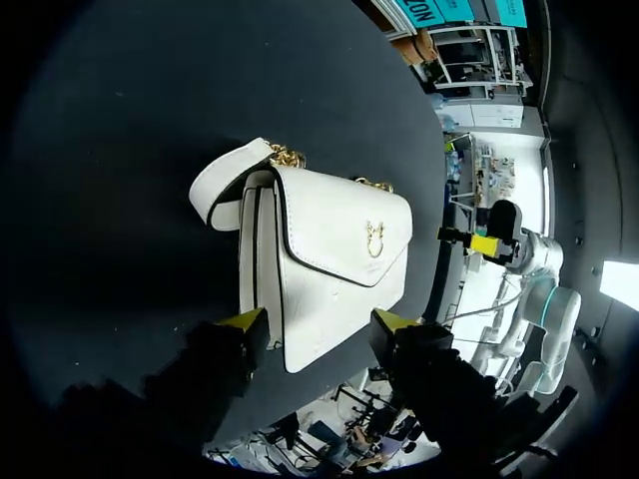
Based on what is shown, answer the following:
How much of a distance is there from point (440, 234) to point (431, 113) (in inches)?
17.54

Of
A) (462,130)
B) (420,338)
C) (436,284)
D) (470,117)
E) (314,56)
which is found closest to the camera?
(420,338)

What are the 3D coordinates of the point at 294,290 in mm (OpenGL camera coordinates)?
(-14, -30, -113)

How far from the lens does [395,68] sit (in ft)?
1.030

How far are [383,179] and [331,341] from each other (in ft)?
0.783

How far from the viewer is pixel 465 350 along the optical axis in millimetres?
3231

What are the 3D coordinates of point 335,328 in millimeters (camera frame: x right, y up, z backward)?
(12, -69, -147)

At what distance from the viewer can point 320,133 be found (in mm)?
193

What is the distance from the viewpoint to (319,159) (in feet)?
0.644

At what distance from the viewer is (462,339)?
3.378 metres

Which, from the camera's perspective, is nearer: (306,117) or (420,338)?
(420,338)

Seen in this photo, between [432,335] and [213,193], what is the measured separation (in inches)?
4.64

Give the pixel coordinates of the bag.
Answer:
[319,270]

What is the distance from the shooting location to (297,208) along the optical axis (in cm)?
10.8

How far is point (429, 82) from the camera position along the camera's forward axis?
2.457 m

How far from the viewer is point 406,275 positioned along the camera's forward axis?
421mm

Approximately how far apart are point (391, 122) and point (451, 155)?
12.210ft

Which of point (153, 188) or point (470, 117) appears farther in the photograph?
point (470, 117)
